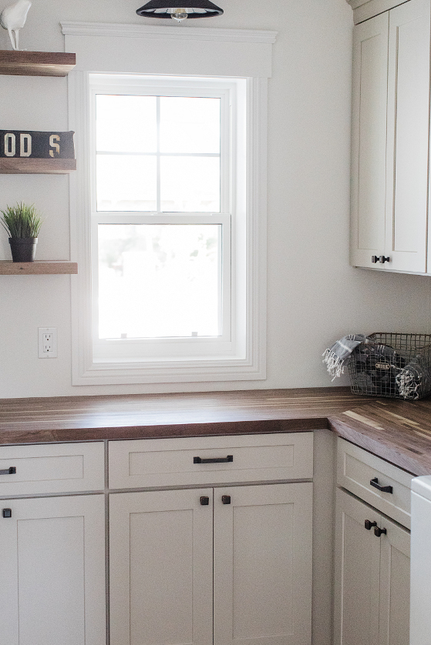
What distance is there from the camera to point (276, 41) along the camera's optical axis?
3.01 meters

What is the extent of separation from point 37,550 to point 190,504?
508 millimetres

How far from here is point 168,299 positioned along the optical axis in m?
3.15

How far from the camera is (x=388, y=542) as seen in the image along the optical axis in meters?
2.23

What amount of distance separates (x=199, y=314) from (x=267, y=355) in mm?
329

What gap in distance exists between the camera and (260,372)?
10.2 feet

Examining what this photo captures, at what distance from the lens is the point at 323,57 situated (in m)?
3.06

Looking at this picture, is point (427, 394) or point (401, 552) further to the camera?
point (427, 394)

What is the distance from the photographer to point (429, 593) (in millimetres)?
1817

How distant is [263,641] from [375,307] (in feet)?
4.51

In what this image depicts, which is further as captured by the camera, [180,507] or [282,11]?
[282,11]

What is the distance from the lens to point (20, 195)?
2.87 m

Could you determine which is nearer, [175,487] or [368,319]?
[175,487]

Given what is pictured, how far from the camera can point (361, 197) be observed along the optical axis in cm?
303

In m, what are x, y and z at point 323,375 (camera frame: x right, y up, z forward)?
(0.44, -0.22, 3.16)

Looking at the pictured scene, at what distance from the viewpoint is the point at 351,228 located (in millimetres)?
3126

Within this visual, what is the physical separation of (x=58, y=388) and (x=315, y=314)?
1.06m

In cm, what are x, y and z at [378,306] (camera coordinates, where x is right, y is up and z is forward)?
(67, 6, 320)

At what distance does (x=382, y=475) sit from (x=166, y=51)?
173 centimetres

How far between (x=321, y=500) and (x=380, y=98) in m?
1.46

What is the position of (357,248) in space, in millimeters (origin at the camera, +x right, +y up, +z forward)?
(560, 290, 3080)
